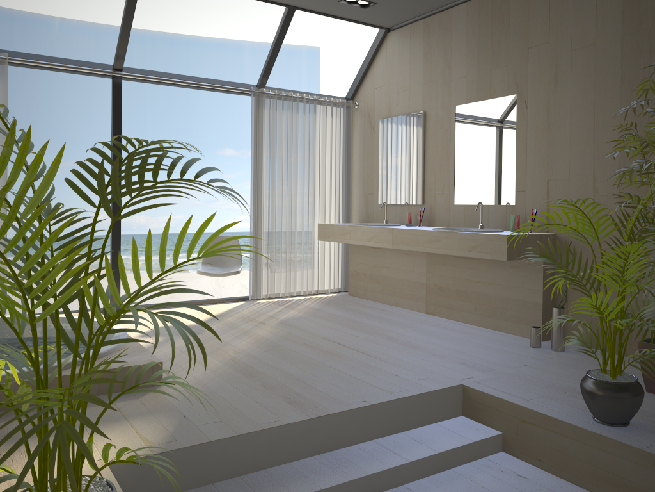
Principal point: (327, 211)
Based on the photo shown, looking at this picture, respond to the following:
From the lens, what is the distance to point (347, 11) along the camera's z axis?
525cm

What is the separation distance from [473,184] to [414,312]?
1271 mm

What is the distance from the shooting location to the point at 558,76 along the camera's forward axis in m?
4.12

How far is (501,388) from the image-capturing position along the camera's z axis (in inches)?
118

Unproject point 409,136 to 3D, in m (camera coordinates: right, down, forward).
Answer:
(0.78, -0.73, 5.44)

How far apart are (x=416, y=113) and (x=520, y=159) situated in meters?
1.28

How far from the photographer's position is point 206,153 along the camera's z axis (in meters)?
15.5

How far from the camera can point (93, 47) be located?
567 inches

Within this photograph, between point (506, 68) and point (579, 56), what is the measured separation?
0.63 metres

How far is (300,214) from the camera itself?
5.84m

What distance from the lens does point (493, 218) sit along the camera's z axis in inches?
181

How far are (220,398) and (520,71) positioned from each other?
3.27 metres

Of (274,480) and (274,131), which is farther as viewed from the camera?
(274,131)

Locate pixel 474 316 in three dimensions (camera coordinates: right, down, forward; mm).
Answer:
(1196, 844, 4592)

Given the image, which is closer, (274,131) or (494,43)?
(494,43)

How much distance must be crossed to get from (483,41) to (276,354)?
120 inches

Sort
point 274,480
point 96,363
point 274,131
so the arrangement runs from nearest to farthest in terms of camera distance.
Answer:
point 274,480, point 96,363, point 274,131

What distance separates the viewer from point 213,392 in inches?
114

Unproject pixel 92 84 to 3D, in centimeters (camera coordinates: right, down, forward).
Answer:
(-598, -324, 1440)

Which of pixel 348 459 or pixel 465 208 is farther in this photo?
pixel 465 208

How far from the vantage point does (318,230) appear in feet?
19.2

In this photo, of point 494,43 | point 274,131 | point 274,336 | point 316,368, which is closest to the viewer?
point 316,368

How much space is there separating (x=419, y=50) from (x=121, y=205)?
4.43 metres
